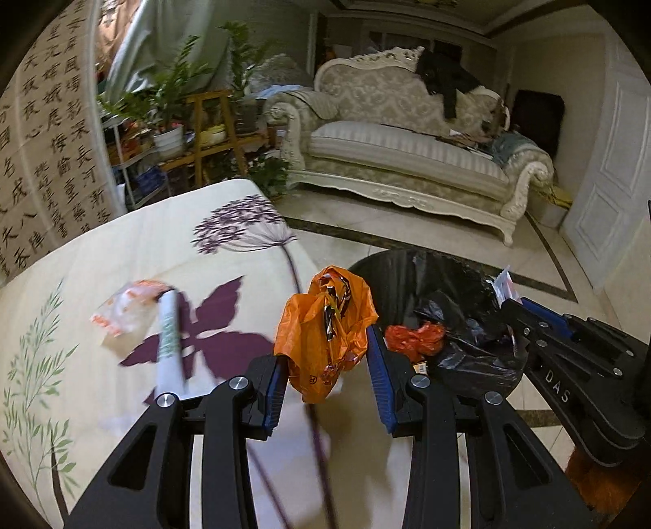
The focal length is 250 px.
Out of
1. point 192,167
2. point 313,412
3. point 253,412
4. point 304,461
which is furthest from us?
point 192,167

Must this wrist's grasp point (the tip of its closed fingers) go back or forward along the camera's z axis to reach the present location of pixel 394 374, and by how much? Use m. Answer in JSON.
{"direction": "back", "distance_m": 0.050}

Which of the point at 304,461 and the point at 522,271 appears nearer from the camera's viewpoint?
the point at 304,461

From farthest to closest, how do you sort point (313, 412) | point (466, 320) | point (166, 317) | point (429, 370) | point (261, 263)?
point (466, 320)
point (429, 370)
point (261, 263)
point (166, 317)
point (313, 412)

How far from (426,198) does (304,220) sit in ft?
2.485

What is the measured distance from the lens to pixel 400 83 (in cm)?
146.1

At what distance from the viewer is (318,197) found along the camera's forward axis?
1617 mm

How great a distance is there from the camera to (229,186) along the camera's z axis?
0.348 metres

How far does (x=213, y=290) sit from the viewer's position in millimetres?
200

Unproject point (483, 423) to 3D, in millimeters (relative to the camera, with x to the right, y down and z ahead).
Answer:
(46, 45, 54)

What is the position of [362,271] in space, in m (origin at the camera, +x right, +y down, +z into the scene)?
(0.048, -0.003, 0.353)

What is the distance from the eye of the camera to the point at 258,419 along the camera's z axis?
2.48 inches

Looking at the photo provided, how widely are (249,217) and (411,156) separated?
125.9 cm

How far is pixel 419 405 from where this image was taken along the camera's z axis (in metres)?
0.068

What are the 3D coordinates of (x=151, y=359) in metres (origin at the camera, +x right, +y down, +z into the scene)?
(-0.134, 0.066, 0.146)

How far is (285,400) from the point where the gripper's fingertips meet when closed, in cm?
5.2

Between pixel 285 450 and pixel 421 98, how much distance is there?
2105 mm

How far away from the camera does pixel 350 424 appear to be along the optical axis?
0.129 meters

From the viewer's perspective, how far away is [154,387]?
0.428 ft

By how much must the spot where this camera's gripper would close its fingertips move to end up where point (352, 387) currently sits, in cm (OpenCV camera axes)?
(1.5, 3.8, 1.6)

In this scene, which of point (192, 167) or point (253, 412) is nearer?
point (253, 412)

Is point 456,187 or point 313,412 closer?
point 313,412

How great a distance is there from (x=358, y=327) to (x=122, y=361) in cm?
18.5

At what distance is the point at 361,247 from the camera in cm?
127.5

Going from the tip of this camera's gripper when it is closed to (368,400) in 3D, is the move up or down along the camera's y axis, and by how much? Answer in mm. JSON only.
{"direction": "down", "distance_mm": 44}

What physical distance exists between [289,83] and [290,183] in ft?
7.329

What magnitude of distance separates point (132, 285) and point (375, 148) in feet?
4.503
